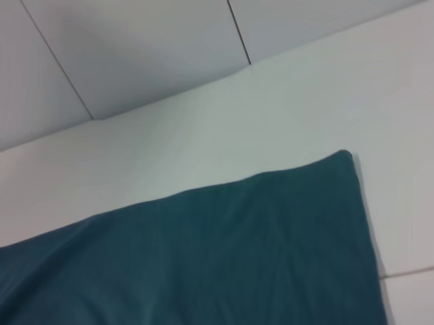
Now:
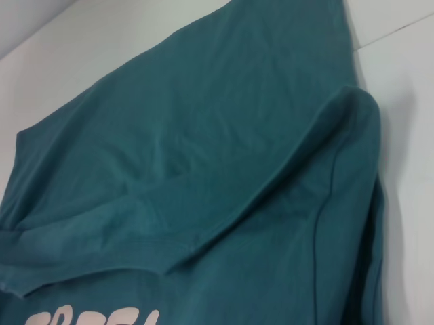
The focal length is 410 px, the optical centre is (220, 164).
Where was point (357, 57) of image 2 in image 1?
[384, 286]
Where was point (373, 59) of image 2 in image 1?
[402, 296]
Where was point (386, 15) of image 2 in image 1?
[414, 248]
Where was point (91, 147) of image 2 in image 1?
[66, 296]
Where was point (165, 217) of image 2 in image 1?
out of view
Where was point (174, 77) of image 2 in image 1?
[177, 240]
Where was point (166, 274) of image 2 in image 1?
out of view
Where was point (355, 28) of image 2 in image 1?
[380, 251]
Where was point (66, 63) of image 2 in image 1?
[62, 185]
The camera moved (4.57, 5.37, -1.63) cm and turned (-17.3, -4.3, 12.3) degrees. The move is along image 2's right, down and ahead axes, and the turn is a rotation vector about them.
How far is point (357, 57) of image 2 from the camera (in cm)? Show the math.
Match in image 1: (384, 286)
Lens distortion: small
With the camera's turn undone = (384, 286) rotated by (17.3, 4.3, -12.3) degrees = (425, 121)
Disparity in x = 425 - 357 = 68 px
Pixels from centre = 425 - 220 = 205 px
Depth = (focal length * move right - pixels from centre * move ahead) / disparity = (410 * 4.57 - 205 * (-1.63)) / 68 = (1873.7 - (-334.15)) / 68 = 2207.85 / 68 = 32.5 cm
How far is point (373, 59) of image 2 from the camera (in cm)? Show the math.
Match in image 1: (402, 296)
Lens distortion: small
With the camera's turn undone = (402, 296) rotated by (17.3, 4.3, -12.3) degrees = (444, 127)
Disparity in x = 444 - 373 = 71 px
Pixels from centre = 444 - 220 = 224 px
Depth = (focal length * move right - pixels from centre * move ahead) / disparity = (410 * 4.57 - 224 * (-1.63)) / 71 = (1873.7 - (-365.12)) / 71 = 2238.82 / 71 = 31.5 cm
